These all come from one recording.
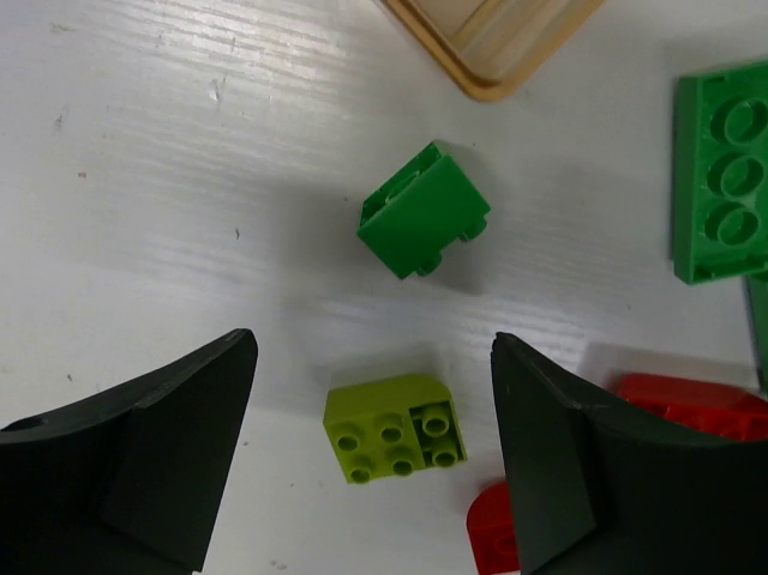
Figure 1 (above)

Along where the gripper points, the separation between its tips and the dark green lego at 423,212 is 1.3 cm.
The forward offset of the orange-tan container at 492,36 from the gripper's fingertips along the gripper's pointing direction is 5.9 cm.
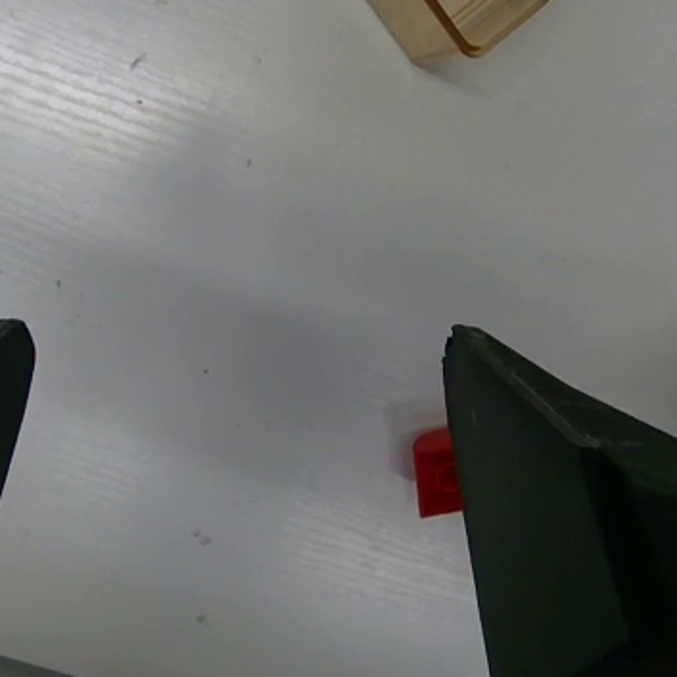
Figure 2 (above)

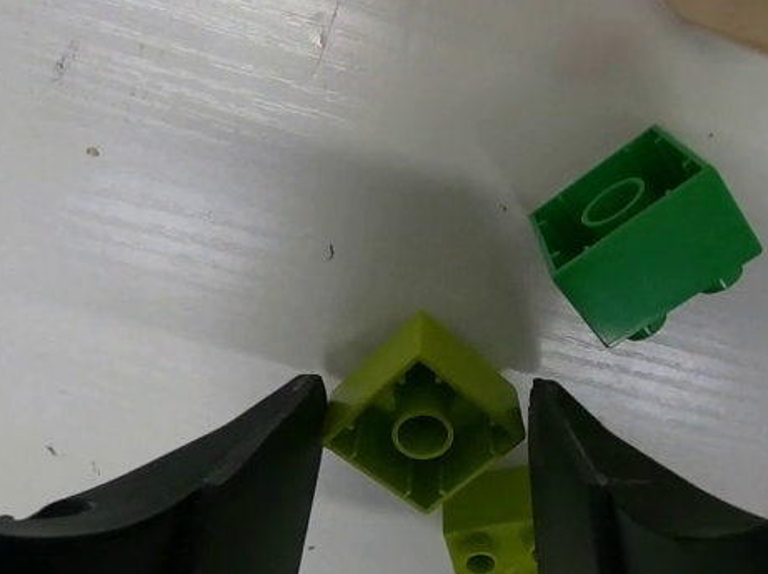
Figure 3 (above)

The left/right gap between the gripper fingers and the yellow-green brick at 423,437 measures 0.2 cm to the right.
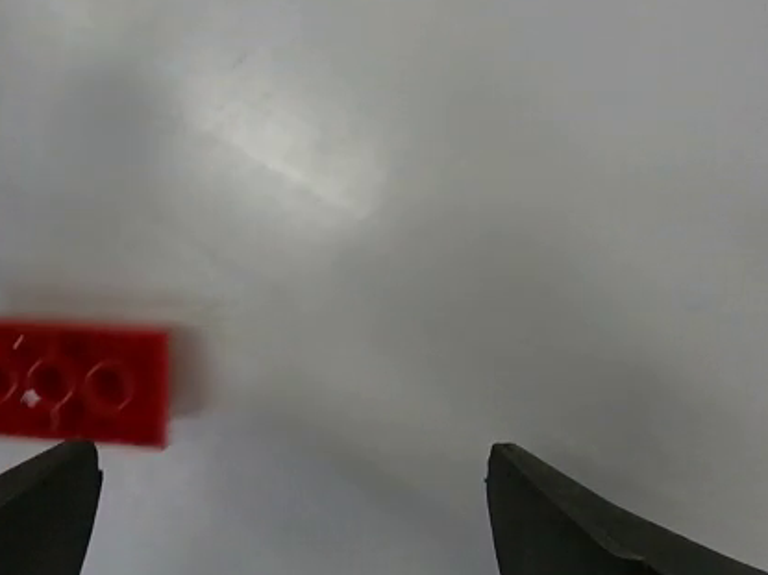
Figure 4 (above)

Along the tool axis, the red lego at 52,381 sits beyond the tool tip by 3.6 cm.
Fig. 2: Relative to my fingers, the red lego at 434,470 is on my right.
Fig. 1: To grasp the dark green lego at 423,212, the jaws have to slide right.
